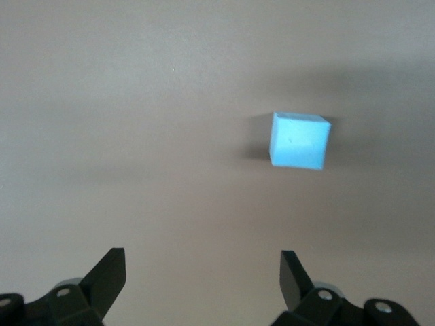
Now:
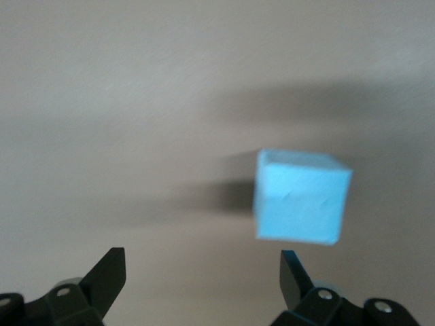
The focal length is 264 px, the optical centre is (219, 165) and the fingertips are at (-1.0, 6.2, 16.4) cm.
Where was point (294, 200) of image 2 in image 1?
[294, 142]
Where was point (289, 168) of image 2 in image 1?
[291, 121]
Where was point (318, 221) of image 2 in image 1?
[310, 154]
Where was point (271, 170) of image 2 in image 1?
[280, 123]
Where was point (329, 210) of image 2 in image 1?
[316, 148]
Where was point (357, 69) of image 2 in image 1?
[342, 56]
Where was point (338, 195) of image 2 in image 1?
[322, 138]
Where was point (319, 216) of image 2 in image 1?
[310, 152]
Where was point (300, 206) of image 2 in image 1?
[298, 146]
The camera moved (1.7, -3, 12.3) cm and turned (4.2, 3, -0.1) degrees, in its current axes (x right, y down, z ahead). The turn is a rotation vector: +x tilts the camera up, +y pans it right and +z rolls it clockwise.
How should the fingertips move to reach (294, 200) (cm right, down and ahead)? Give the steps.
Match in image 1: (294, 142)
Lens distortion: small
Corrected for the turn = (294, 142) rotated by (-4.2, -3, 0.1) degrees = (279, 162)
Disparity in y = 162 − 200 = -38 px
Pixels from centre = 162 − 165 = -3 px
Depth = (focal length × move down − pixels from centre × move ahead) / disparity = (264 × (-3) − (-3) × 12.3) / (-38) = (-792 − (-36.9)) / (-38) = -755.1 / (-38) = 19.9 cm
Right of the camera = (x − centre x) × depth / focal length = (294 − 219) × 19.9 / 264 = 5.7 cm
Down from the camera = (y − centre y) × depth / focal length = (200 − 165) × 19.9 / 264 = 2.6 cm
From the fingertips = (right, down, depth) − fingertips = (5.7, 2.6, 19.9) − (-1.0, 6.2, 16.4) = (6.7, -3.6, 3.5) cm
Would closing now pinch that exact spot? no
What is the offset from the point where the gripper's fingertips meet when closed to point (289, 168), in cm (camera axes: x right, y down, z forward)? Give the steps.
Match in image 1: (291, 121)
Lens distortion: small
Corrected for the turn = (291, 121) rotated by (-4.2, -3, 0.1) degrees = (276, 141)
Disparity in y = 141 − 168 = -27 px
Pixels from centre = 141 − 165 = -24 px
Depth = (focal length × move down − pixels from centre × move ahead) / disparity = (264 × (-3) − (-24) × 12.3) / (-27) = (-792 − (-295.2)) / (-27) = -496.8 / (-27) = 18.4 cm
Right of the camera = (x − centre x) × depth / focal length = (289 − 219) × 18.4 / 264 = 4.9 cm
Down from the camera = (y − centre y) × depth / focal length = (168 − 165) × 18.4 / 264 = 0.2 cm
From the fingertips = (right, down, depth) − fingertips = (4.9, 0.2, 18.4) − (-1.0, 6.2, 16.4) = (5.9, -6.0, 2.0) cm
Would closing now pinch that exact spot? no
